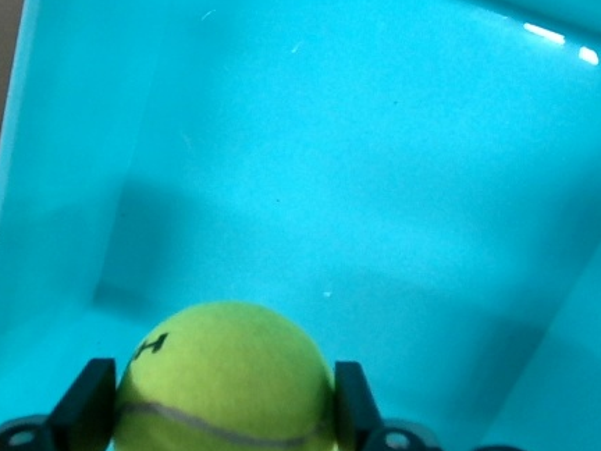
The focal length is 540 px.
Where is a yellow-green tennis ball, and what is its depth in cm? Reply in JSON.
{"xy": [224, 428], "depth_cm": 11.6}
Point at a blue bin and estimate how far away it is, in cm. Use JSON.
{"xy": [373, 96], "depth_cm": 23.4}
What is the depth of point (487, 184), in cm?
24.2
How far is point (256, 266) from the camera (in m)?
0.263
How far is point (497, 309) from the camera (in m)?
0.259
